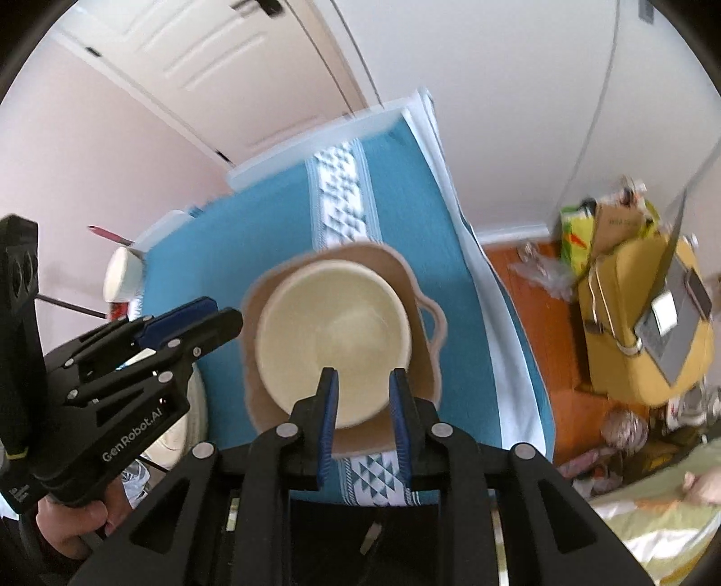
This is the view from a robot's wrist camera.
camera depth of pixel (x=334, y=256) (meters): 0.201
estimated depth of pixel (x=518, y=414) (meters): 0.162
range pixel (x=479, y=330) to pixel (x=334, y=256) (meters): 0.124
measured distance pixel (x=362, y=212) to pixel (x=400, y=263) (meters): 0.104
point-to-point distance pixel (x=495, y=212)–pixel (x=518, y=414) (meters): 0.727
